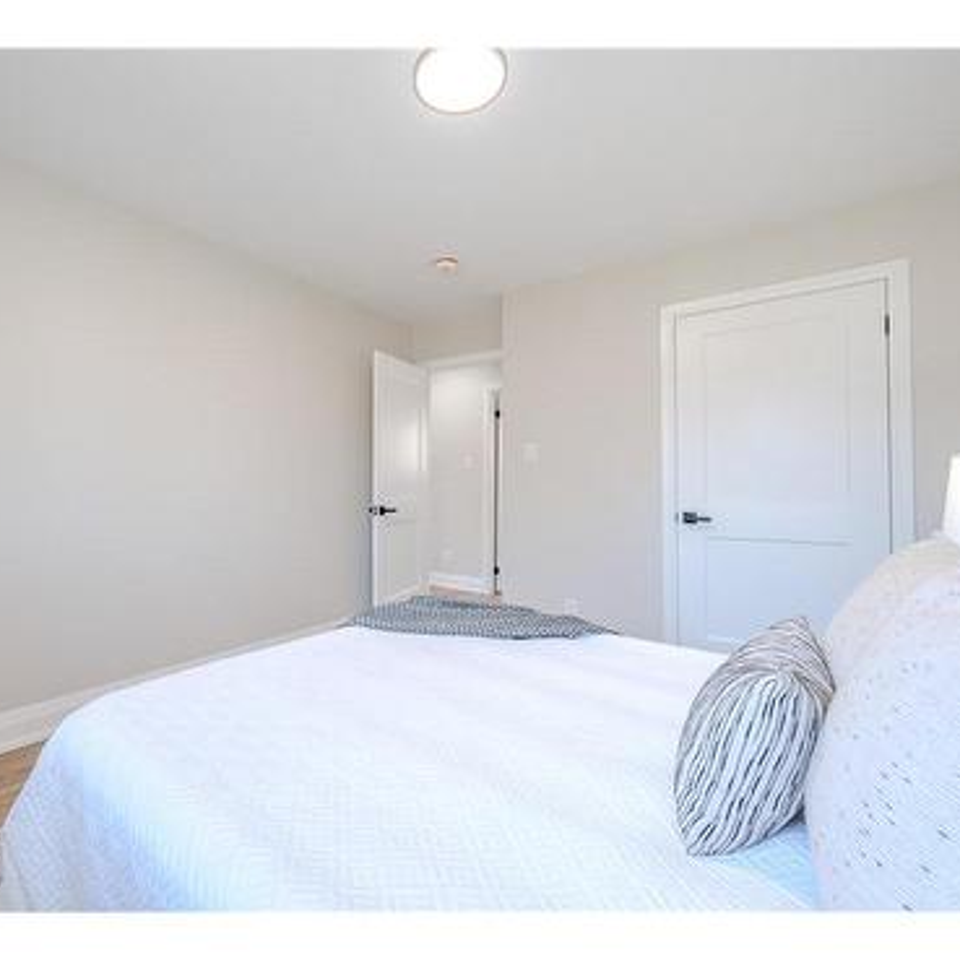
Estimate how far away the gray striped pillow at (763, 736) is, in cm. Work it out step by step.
Endpoints: (783, 620), (722, 855)
Physical size ≈ 32.7 cm
Size in pixels = √((783 − 722)² + (855 − 620)²) = 243 px
Focal length ≈ 540 px
Depth = focal length × physical size ÷ size in pixels = 540 × 32.7 ÷ 243 = 72.7 cm
